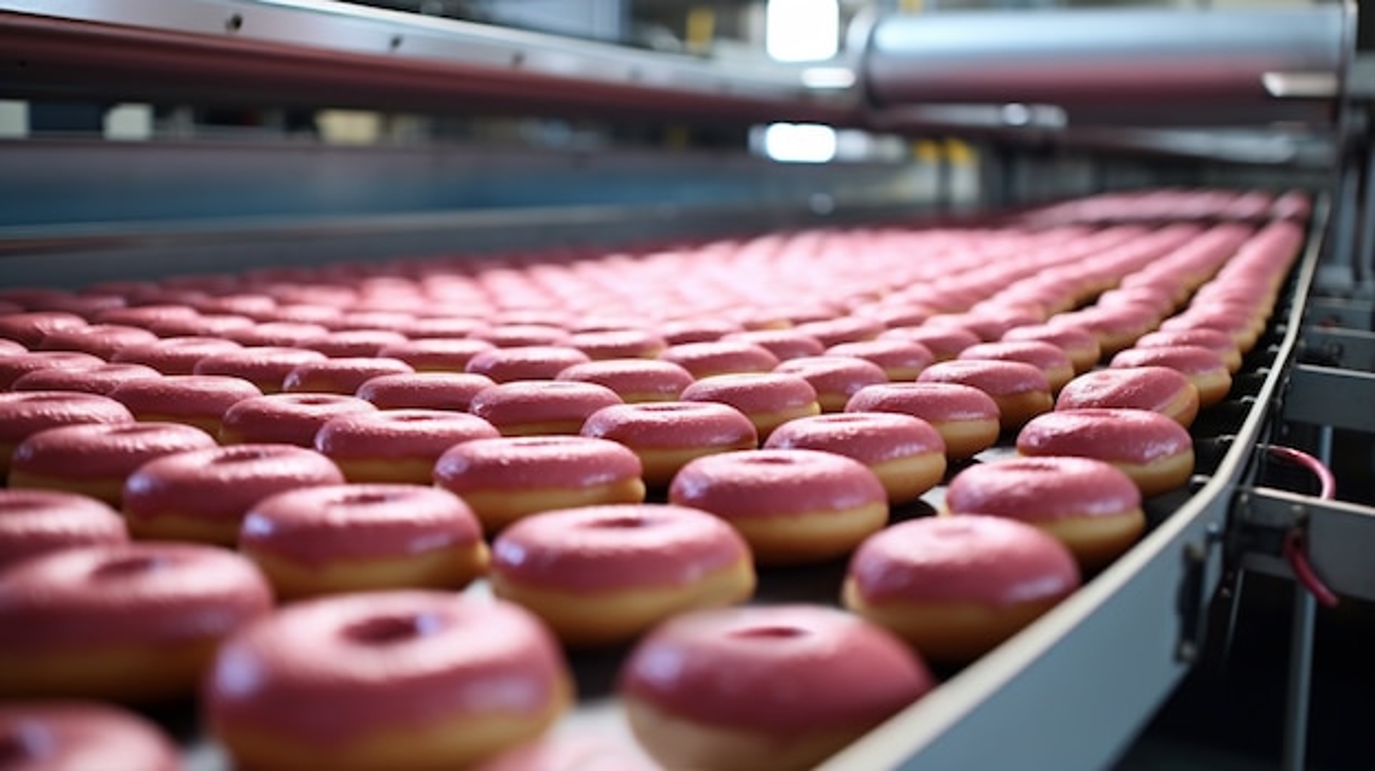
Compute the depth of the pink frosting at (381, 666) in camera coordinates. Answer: Roughly 52.9 cm
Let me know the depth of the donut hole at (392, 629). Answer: Roughly 55.8 cm
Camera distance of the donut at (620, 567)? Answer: Roughly 62.4 cm
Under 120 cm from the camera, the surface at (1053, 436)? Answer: Yes
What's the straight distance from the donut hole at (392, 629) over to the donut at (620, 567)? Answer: Roughly 9.2 cm
